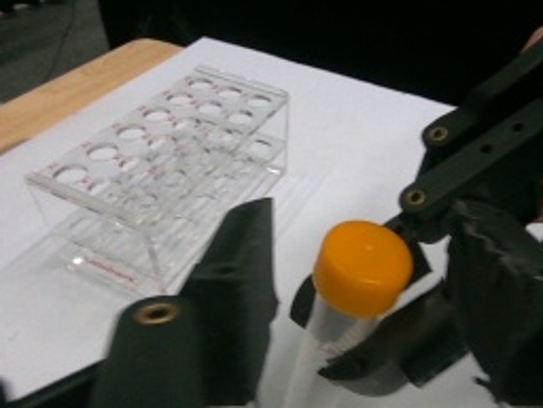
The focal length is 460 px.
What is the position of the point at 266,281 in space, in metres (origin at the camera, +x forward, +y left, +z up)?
(0.094, 0.001, -0.016)

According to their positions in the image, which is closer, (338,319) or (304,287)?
(338,319)

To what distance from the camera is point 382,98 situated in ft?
1.536

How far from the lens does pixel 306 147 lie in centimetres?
40.4

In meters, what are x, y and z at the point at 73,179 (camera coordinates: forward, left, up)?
(0.265, 0.107, 0.013)

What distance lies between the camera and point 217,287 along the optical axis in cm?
7.8

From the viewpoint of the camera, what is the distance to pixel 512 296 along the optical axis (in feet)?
0.224

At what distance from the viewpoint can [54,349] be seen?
26.3cm

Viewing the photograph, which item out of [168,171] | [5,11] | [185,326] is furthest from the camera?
[5,11]

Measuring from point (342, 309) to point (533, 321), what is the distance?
44 millimetres

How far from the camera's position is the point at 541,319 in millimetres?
66

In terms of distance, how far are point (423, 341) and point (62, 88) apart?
508mm

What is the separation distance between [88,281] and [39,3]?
94.26 inches

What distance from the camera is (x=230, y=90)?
332 millimetres

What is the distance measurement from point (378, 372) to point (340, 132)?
331mm

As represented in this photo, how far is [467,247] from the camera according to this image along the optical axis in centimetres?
8.2

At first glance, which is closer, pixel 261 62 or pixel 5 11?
pixel 261 62

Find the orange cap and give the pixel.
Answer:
(361, 266)
